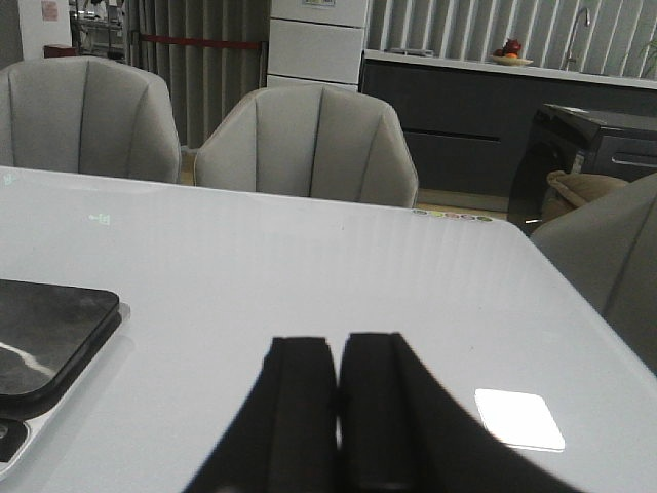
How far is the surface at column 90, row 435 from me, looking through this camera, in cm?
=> 34.8 cm
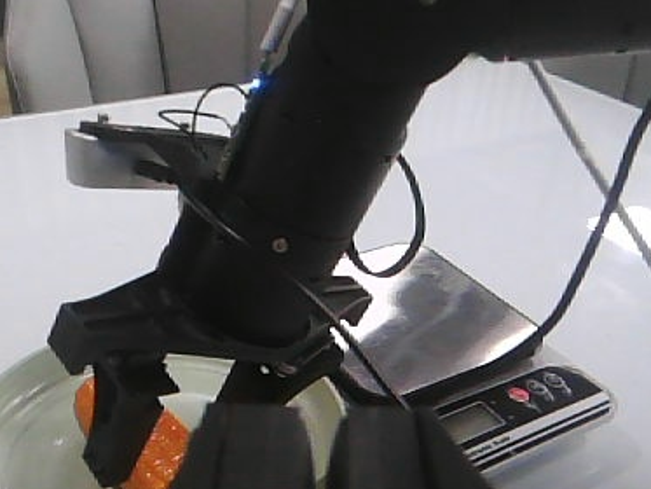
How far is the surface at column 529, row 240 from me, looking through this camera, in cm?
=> 71.8 cm
